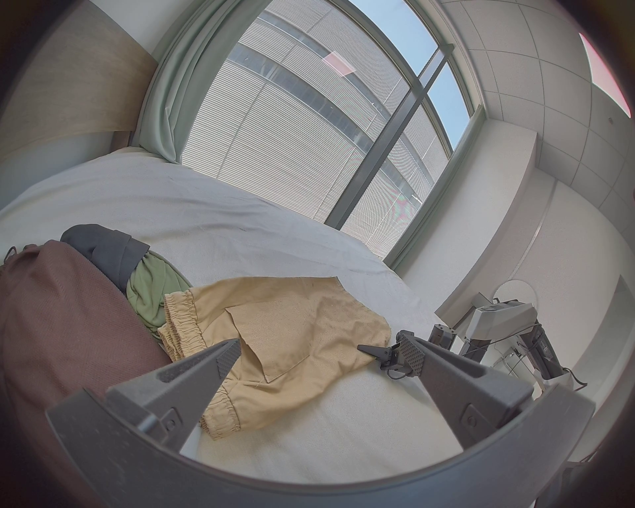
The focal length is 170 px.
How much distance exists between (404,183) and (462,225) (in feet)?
2.814

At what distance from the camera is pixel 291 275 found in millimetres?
462

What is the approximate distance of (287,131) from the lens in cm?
100.3

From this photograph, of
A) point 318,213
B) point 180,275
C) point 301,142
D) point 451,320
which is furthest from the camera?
point 451,320

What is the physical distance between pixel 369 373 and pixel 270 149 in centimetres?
126.8

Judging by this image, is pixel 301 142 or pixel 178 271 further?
pixel 301 142

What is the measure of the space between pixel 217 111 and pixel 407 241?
7.193 feet

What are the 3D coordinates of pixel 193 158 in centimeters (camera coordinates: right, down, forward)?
(-75.2, -58.7, 81.7)

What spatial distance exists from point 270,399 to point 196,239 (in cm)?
36.0

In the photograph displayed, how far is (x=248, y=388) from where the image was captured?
0.147 meters

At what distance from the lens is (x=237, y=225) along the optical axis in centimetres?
52.8

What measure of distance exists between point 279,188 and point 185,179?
71.4 centimetres

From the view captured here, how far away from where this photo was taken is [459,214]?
163.2 centimetres

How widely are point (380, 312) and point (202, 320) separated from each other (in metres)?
0.545

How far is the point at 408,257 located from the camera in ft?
6.630

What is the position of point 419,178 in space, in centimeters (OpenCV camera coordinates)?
(118.3, -87.5, 169.8)

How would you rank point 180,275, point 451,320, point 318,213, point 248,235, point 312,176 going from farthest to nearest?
point 451,320, point 318,213, point 312,176, point 248,235, point 180,275

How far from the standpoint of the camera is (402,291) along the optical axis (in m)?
0.976

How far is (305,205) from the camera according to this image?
4.605 ft

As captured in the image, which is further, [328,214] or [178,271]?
[328,214]

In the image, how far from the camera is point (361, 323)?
41.0 centimetres

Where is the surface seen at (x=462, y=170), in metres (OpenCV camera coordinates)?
(1.819, -1.060, 1.608)
